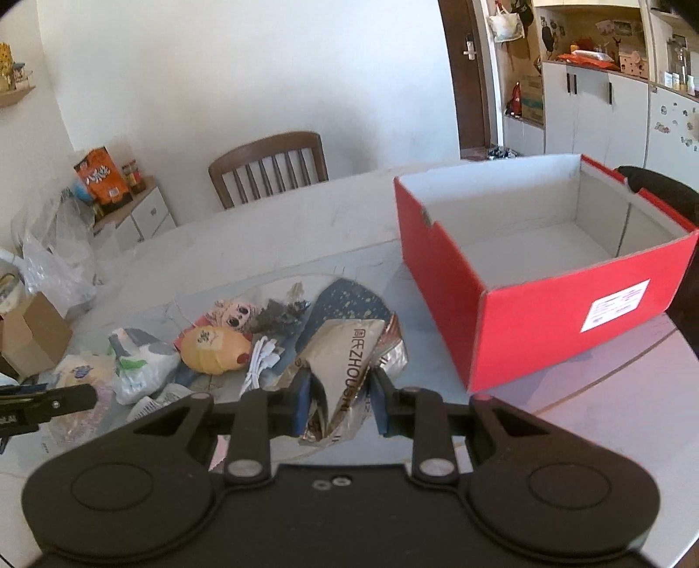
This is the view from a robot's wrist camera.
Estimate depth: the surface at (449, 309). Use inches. 9.9
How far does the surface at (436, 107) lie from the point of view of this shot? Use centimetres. 114.5
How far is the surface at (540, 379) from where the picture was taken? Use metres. 0.234
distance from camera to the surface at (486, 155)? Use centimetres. 262.8
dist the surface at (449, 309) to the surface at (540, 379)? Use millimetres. 103
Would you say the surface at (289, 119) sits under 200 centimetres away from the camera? Yes.
